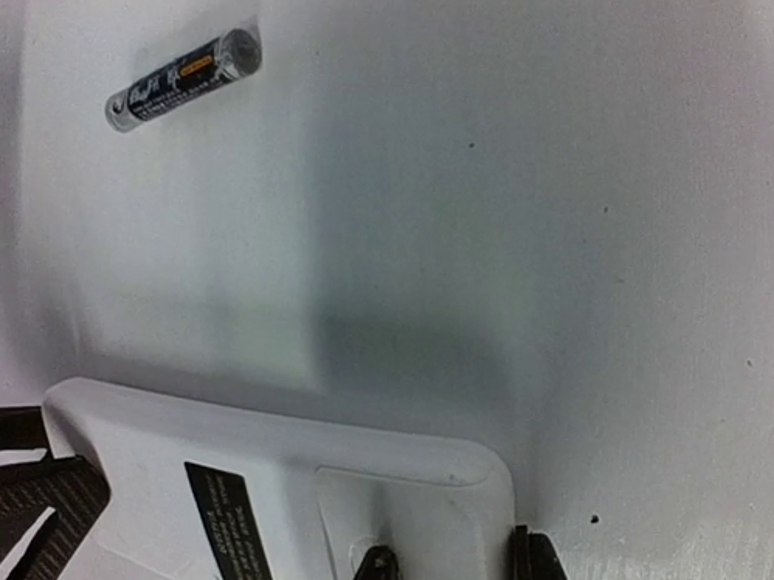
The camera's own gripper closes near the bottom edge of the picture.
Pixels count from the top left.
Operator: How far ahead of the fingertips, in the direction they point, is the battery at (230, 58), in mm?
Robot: About 20 mm.
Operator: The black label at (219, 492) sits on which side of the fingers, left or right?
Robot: Left.
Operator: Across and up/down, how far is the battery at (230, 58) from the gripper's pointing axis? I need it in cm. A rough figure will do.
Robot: 3 cm to the left and 9 cm up.
